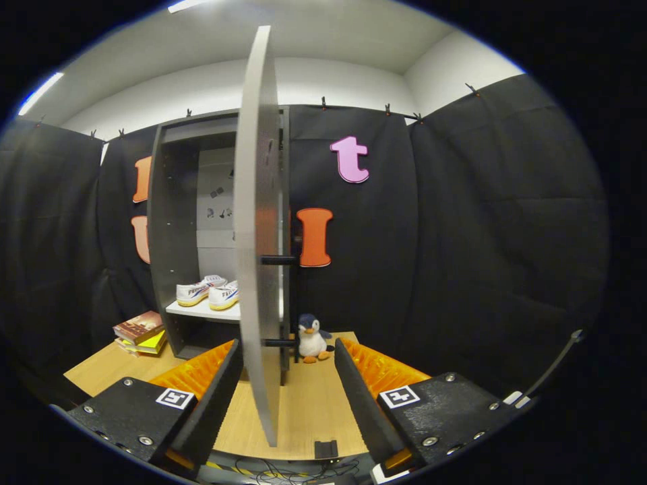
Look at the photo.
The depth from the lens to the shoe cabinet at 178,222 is 22.9 inches.
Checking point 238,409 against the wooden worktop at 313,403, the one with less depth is point 238,409.
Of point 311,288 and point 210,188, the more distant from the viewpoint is point 311,288.
